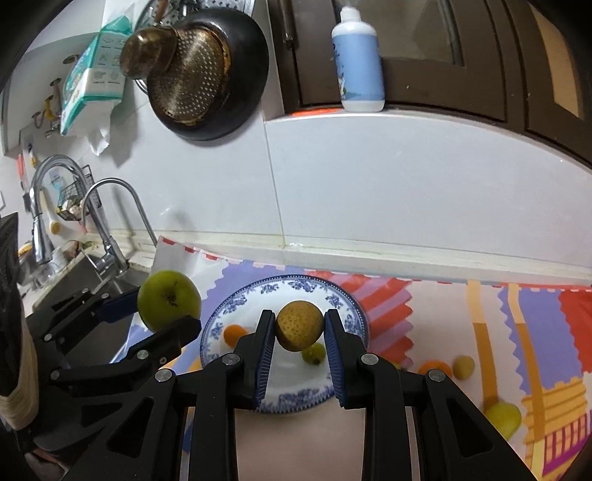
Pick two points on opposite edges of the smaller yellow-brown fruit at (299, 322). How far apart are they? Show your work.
Real span ≈ 2.6 cm
Opposite edges: (299, 300), (299, 351)
Span in pixels = 351 − 300 = 51 px
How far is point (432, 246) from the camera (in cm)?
29.9
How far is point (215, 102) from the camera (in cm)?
23.1
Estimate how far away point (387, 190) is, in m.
0.28
